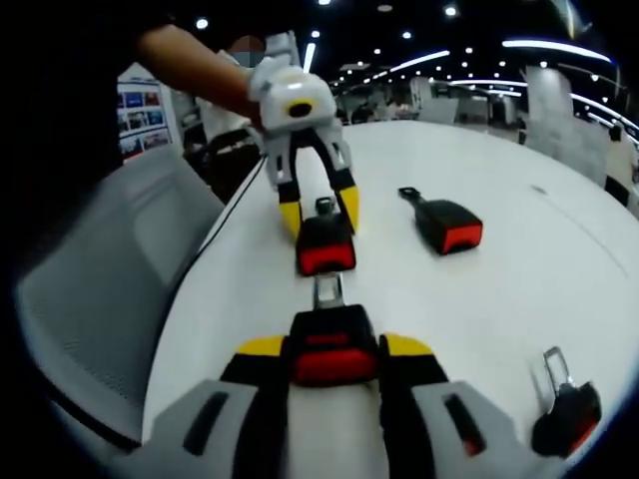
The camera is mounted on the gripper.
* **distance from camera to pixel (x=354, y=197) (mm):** 216
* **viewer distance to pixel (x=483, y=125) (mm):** 3716
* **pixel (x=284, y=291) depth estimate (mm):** 176
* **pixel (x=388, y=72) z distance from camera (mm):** 4545
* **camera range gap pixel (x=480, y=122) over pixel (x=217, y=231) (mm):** 3451
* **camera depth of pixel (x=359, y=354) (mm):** 96
